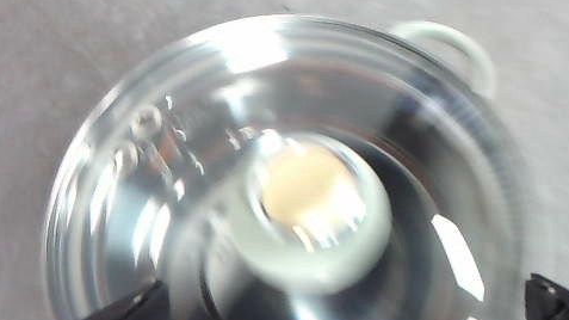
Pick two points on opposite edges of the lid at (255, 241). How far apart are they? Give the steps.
Actual span ~ 24.0 cm
Edges: (46, 240), (524, 244)
Apparent span = sqrt((524 - 46)**2 + (244 - 240)**2) = 478 px
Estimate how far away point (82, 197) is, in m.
0.270
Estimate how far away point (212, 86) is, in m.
0.297
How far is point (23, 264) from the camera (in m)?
0.387
